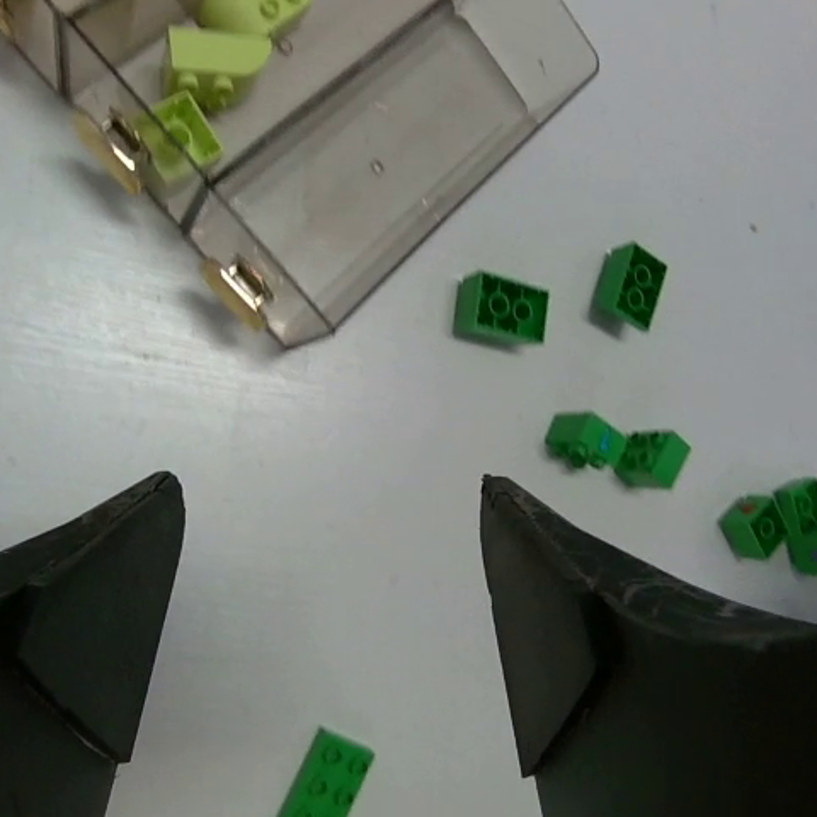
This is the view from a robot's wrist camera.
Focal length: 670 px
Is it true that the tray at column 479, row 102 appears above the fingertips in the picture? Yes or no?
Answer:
Yes.
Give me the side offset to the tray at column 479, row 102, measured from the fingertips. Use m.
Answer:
Right 0.079 meters.
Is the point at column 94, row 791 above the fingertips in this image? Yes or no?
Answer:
No.
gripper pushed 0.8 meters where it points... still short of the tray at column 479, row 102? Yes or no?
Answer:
No.
